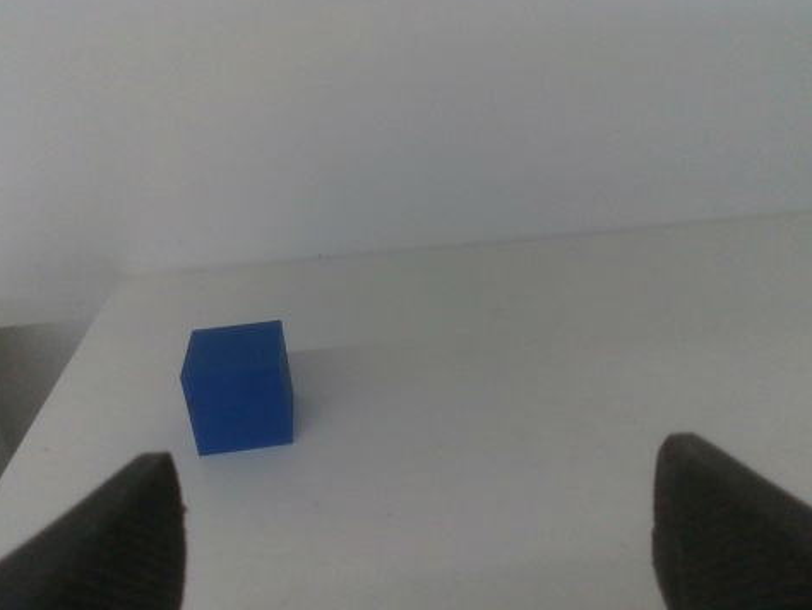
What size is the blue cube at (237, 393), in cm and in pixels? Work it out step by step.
Actual size ≈ 6.7 cm
Opposite edges: (228, 327), (245, 448)
Apparent size = √((245 - 228)² + (448 - 327)²) = 122 px
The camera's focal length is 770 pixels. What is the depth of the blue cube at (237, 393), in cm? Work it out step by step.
Distance from the camera = focal length × actual size / apparent size = 770 × 6.7 / 122 = 42.3 cm
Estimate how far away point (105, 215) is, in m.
0.621
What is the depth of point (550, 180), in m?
0.619
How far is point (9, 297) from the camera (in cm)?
65.1
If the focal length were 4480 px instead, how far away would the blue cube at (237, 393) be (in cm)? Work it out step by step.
Distance from the camera = focal length × actual size / apparent size = 4480 × 6.7 / 122 = 246.0 cm
